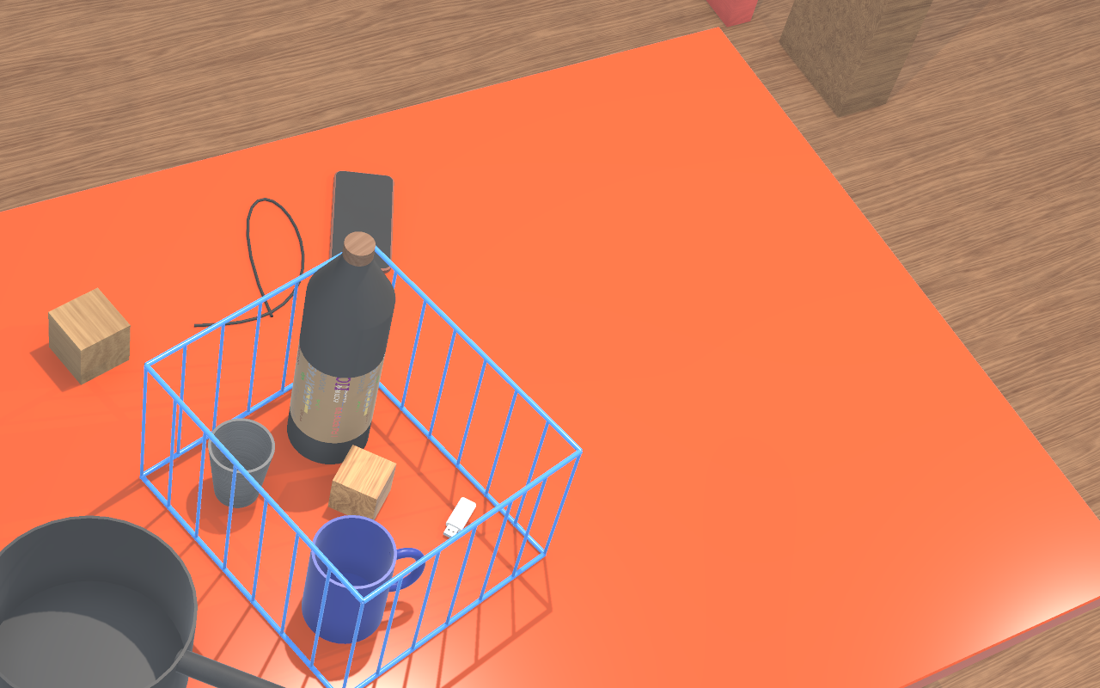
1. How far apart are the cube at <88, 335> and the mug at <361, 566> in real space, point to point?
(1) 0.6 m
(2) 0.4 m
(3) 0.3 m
2
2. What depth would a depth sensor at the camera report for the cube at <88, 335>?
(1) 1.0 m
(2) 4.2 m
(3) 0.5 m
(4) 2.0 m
4
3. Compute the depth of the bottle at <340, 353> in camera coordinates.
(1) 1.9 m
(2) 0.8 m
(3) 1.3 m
1
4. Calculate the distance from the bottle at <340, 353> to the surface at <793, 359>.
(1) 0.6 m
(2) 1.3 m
1
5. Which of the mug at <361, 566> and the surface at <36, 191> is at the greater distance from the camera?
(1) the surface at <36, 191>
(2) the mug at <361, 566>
1
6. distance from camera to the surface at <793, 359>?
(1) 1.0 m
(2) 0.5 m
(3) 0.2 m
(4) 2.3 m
4
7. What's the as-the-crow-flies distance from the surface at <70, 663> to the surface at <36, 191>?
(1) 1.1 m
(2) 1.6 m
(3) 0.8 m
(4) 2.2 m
2
